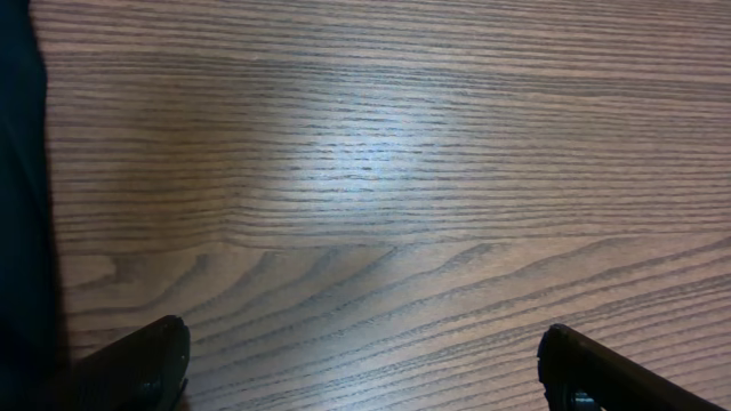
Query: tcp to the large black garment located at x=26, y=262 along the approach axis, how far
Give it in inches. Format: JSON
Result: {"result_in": 2.1}
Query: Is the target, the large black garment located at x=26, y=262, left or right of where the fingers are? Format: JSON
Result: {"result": "left"}
